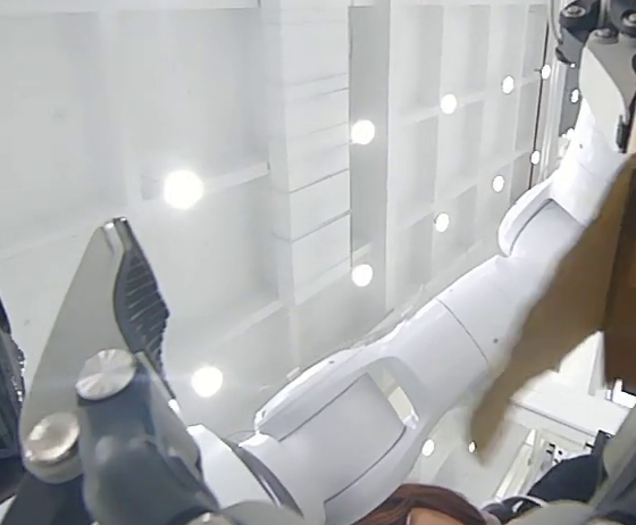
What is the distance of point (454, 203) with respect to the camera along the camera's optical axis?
6449 mm

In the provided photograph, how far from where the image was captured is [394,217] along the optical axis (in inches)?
229.72

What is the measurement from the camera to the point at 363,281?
19.320ft

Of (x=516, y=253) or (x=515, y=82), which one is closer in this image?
(x=516, y=253)

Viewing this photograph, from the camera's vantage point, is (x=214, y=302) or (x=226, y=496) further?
(x=214, y=302)

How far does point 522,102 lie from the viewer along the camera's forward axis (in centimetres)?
666.5

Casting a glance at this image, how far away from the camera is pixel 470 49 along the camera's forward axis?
19.269 ft

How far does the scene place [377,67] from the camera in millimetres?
5143

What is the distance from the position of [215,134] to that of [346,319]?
2341 mm

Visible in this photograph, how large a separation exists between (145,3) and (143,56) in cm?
39.2

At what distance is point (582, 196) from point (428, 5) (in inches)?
220.08

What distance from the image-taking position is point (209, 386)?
16.655 ft

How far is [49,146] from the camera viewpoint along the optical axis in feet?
14.034

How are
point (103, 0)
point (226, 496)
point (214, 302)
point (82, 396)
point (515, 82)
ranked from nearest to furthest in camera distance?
1. point (82, 396)
2. point (226, 496)
3. point (103, 0)
4. point (214, 302)
5. point (515, 82)

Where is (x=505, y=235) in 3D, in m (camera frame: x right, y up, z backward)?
(0.171, 0.022, -0.499)

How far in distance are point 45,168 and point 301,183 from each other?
6.298 ft

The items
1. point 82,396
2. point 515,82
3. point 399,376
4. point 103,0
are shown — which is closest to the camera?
point 82,396

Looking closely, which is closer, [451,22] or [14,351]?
[14,351]

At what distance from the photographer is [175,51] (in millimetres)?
4377

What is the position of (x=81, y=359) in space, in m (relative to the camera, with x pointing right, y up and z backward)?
(-0.038, -0.015, -0.098)

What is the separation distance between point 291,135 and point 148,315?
4.779 meters

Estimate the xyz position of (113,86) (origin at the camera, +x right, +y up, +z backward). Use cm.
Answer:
(-155.5, 130.8, -423.2)

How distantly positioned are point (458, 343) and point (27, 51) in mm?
4411
